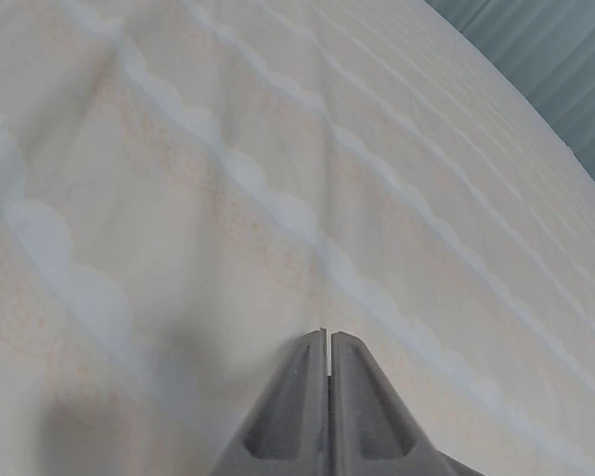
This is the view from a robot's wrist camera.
Guess how far the surface at (347, 96) is from the lens. -> 20.4 cm
Please report the distance between the lens and the surface at (107, 37). -> 12.5 cm
Between the surface at (119, 28) and the surface at (125, 213), what's the distance? -> 11.3 cm
Which sits further from the lens, the surface at (571, 103) or the surface at (223, 23)? -> The surface at (571, 103)
How far is the surface at (428, 304) from the surface at (571, 103)? -> 148.0 cm
closer to camera: the surface at (125, 213) or the surface at (119, 28)? -> The surface at (125, 213)
The surface at (107, 37) from the surface at (347, 96), distance? -> 15.8 cm
i need the depth for the surface at (428, 304) -> 14.7 cm
